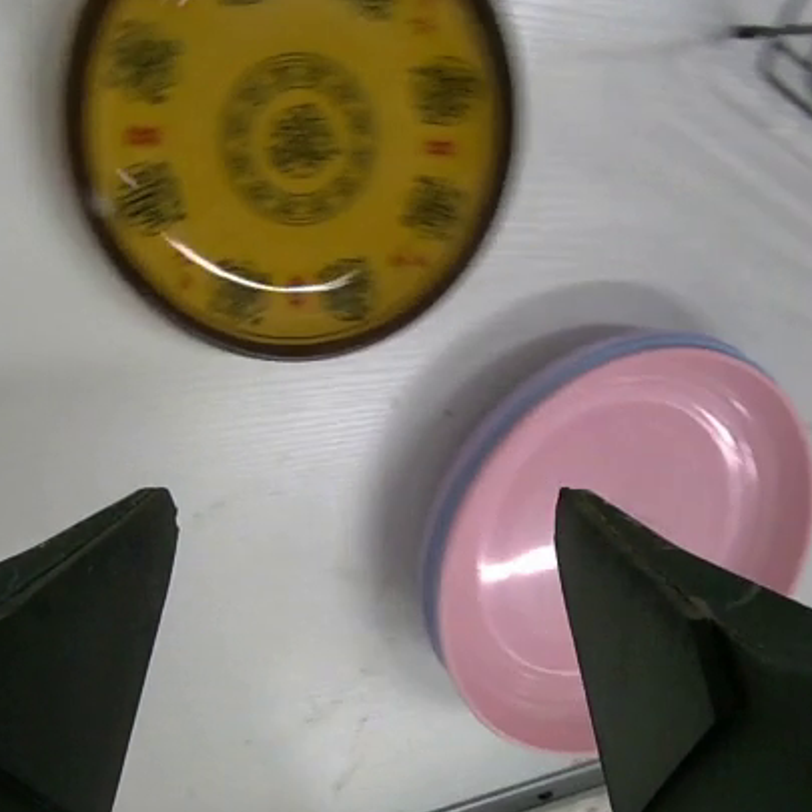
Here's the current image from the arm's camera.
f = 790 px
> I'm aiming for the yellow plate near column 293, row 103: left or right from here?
Left
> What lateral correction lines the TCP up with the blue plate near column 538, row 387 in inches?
Right 2.5 inches
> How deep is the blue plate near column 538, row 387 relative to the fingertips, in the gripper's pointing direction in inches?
About 4.9 inches
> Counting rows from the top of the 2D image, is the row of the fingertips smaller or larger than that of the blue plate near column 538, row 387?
Larger
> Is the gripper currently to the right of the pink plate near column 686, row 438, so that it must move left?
No
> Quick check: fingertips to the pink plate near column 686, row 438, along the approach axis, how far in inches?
About 5.5 inches
